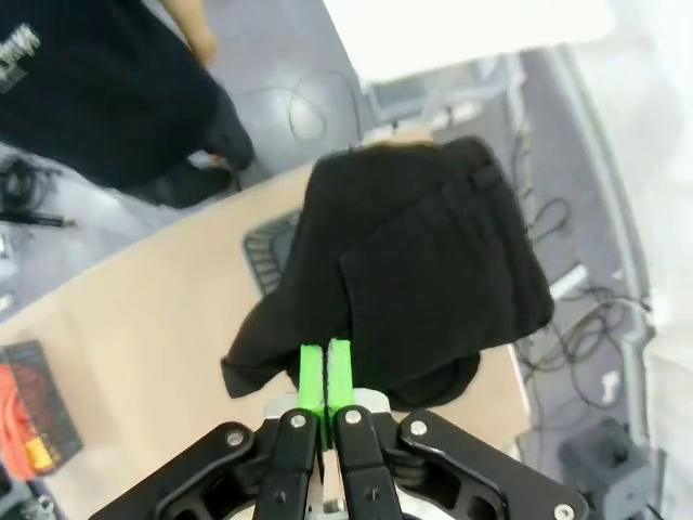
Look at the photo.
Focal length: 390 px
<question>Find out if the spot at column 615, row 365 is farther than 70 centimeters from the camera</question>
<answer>Yes.</answer>
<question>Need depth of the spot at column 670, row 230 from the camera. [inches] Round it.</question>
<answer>45</answer>
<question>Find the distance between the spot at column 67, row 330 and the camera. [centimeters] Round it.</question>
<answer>69</answer>
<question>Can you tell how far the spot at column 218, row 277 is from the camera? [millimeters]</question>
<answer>659</answer>
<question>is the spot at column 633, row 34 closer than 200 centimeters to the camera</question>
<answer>Yes.</answer>
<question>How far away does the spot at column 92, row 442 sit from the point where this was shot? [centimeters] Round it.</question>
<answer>70</answer>
